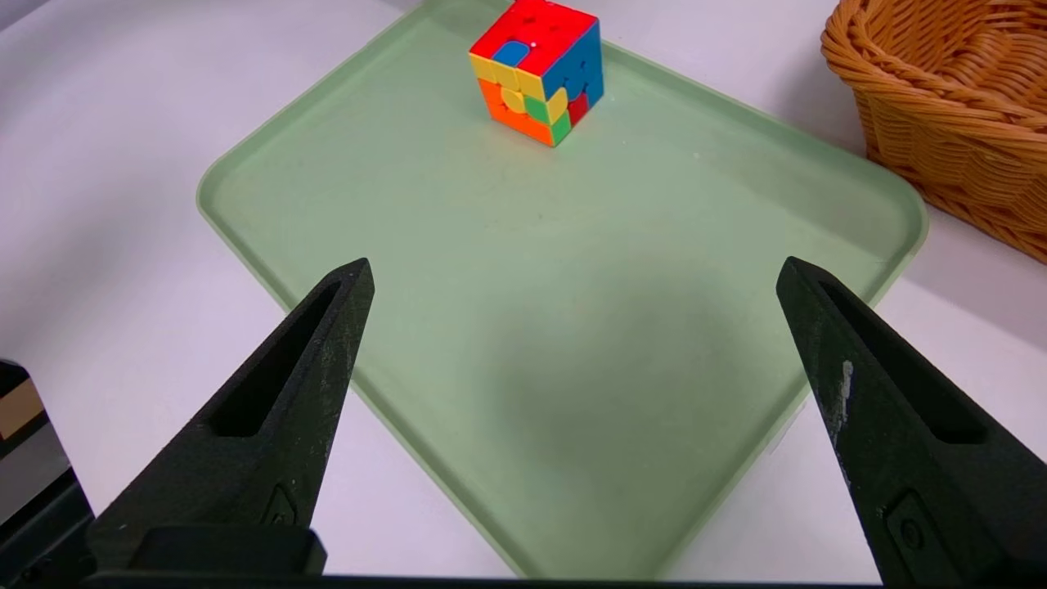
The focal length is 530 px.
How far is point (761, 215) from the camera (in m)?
0.286
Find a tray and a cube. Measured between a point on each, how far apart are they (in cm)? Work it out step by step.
Tray: pixel (410, 230), depth ≈ 32.5 cm
Cube: pixel (536, 70), depth ≈ 28.9 cm
Gap in the image plane ≈ 11.3 cm
Depth gap = 32.5 - 28.9 = 3.6 cm
Distance = √(gap in the image plane² + depth gap²) = √(11.3² + 3.6²) = 11.9 cm
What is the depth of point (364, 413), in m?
0.277
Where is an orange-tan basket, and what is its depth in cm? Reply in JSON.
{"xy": [941, 106], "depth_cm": 19.9}
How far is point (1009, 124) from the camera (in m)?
0.190
